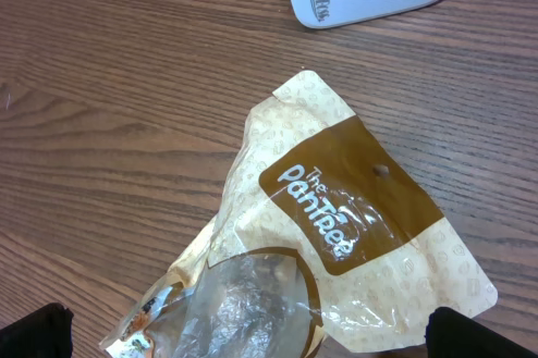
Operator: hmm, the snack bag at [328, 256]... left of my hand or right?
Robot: Right.
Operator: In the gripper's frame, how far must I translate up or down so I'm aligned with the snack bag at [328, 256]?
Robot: Down 2.9 cm.
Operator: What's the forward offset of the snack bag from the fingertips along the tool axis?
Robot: 7.4 cm.
